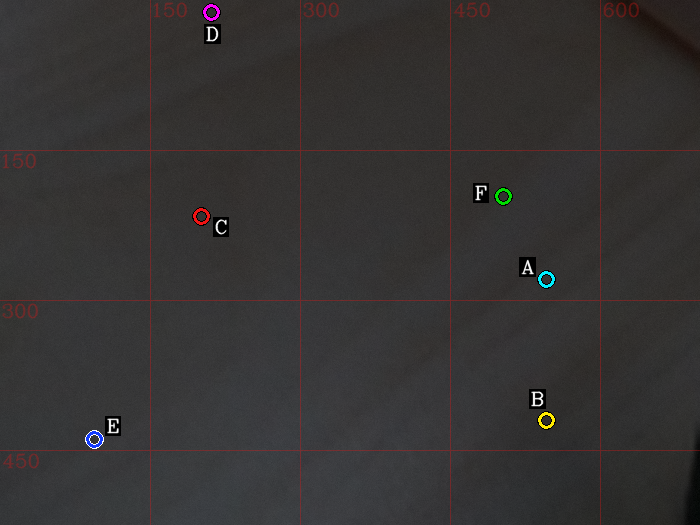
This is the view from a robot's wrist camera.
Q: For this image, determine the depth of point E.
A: Approx. 105 millimetres
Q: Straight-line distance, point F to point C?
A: Approx. 36 millimetres
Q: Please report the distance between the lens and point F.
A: Approx. 130 millimetres
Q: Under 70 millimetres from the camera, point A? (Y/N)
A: N
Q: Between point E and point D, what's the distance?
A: Approx. 62 millimetres
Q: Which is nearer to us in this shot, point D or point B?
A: Point B
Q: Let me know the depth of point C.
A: Approx. 122 millimetres
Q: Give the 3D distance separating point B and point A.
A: Approx. 18 millimetres
